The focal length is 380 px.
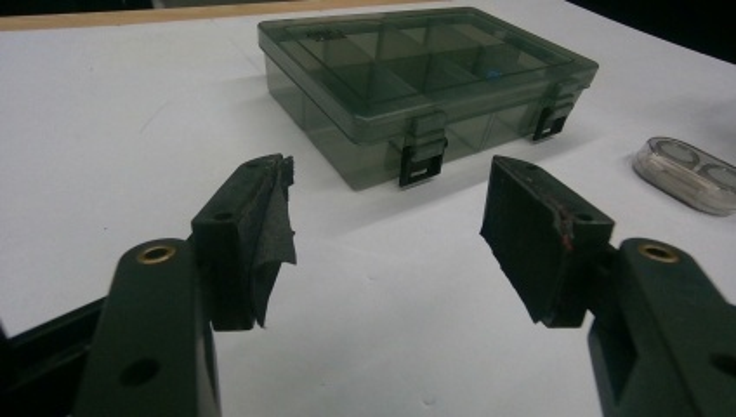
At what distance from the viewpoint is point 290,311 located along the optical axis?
0.739ft

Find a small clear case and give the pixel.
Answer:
[690, 172]

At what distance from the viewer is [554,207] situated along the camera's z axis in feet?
0.276

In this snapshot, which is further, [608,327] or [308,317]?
[308,317]

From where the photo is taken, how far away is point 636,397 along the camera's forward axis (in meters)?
0.060

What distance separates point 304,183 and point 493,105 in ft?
0.579

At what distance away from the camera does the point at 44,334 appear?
0.066 m

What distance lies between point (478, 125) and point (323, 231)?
0.172 metres

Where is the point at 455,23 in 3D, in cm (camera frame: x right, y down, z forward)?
(10.3, -21.9, 44.4)

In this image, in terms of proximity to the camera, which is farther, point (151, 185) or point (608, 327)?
point (151, 185)

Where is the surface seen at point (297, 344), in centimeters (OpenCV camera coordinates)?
(-3.9, 7.6, 21.0)

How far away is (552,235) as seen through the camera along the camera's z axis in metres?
0.083

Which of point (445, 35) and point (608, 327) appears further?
point (445, 35)

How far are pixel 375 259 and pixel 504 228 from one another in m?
0.170

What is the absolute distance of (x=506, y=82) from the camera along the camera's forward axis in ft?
1.067

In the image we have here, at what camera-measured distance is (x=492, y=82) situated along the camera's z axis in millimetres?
321

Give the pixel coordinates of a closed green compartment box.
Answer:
[417,79]

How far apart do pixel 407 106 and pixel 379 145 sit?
3.5 cm

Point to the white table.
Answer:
(105,131)

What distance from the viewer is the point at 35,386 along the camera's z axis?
63mm
